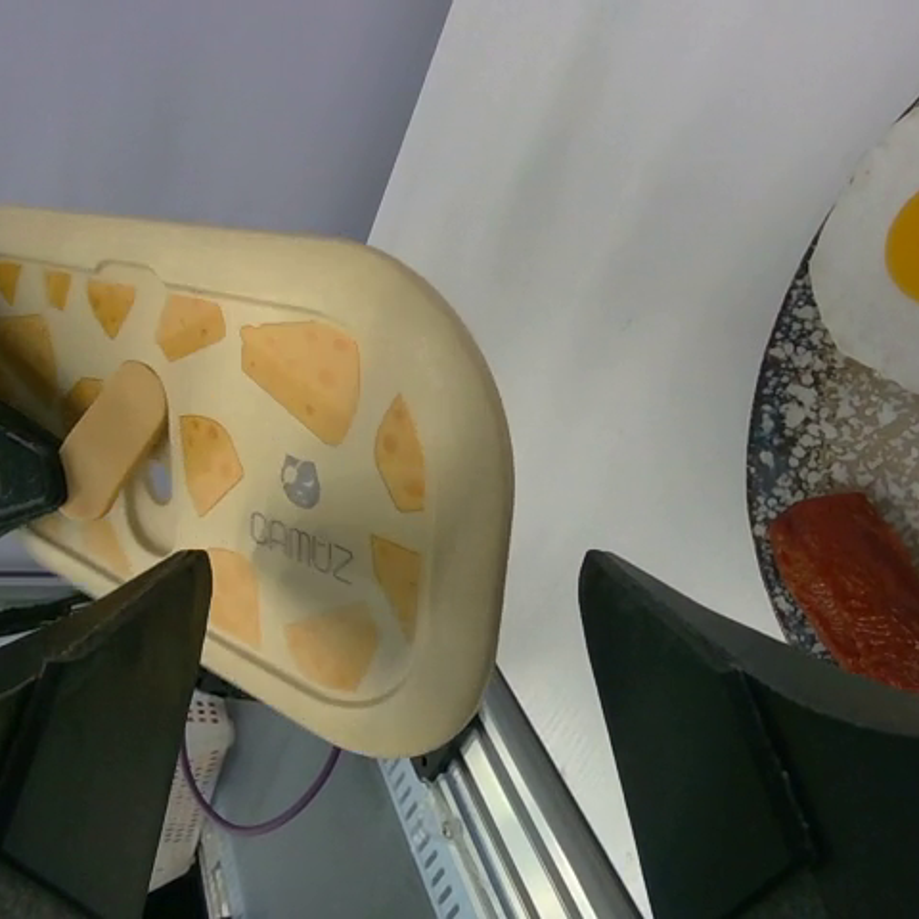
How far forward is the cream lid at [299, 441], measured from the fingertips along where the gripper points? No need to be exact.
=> About 12 millimeters
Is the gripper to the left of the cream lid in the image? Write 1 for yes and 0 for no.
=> 0
